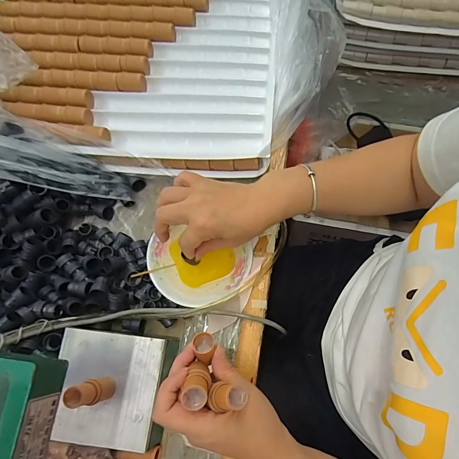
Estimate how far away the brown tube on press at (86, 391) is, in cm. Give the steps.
Edge pixels: (63, 403), (115, 383)
Real size ≈ 5.9 cm
Size in the image = sqrt((115 - 63)^2 + (403 - 383)^2) = 56 px
Focal length ≈ 320 px
Distance from the camera = focal length * real size / size in the image = 320 * 5.9 / 56 = 33.7 cm
